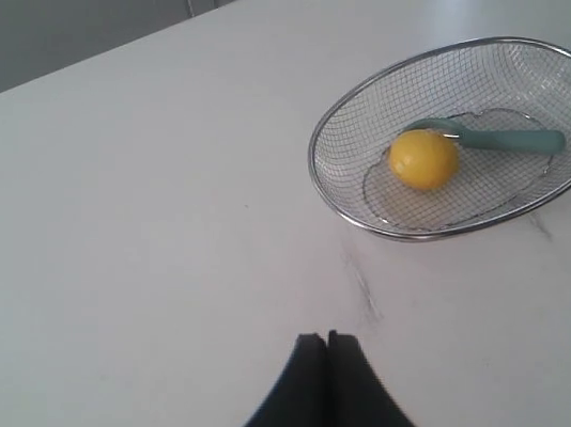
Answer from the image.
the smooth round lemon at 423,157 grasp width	2.4 inches
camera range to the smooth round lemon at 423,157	18.8 inches
